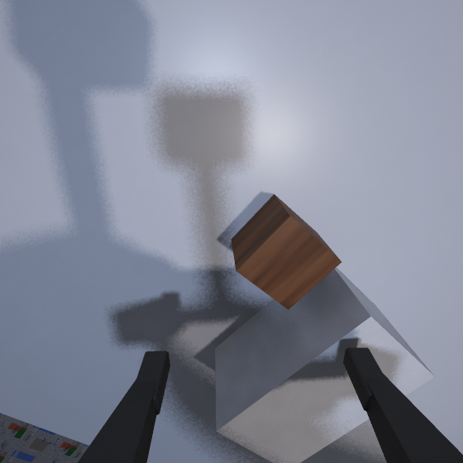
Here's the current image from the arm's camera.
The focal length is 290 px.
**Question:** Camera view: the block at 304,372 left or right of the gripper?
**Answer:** Right.

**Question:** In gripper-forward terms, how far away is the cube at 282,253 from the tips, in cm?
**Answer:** 2.5 centimetres.

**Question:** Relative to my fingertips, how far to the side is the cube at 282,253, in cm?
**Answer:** Right 1.2 centimetres.

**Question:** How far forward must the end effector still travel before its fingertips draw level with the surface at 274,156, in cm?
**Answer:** 6.0 centimetres.

